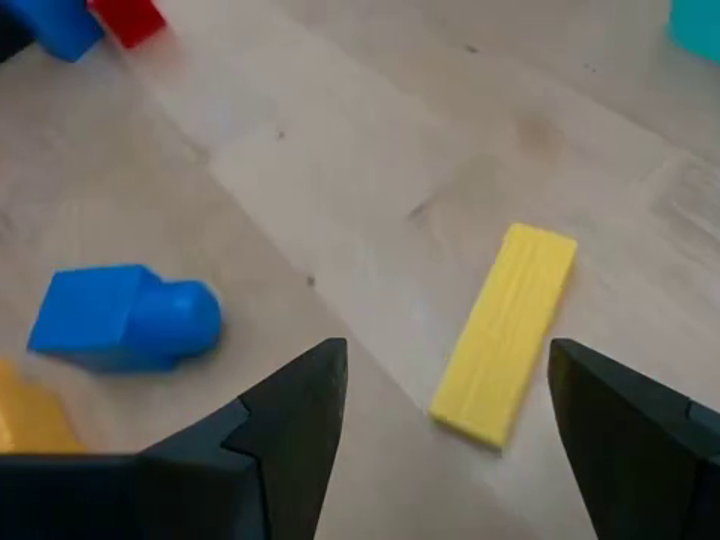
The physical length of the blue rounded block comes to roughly 6.2 cm.
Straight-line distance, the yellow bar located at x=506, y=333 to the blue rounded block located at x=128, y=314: 12.6 cm.
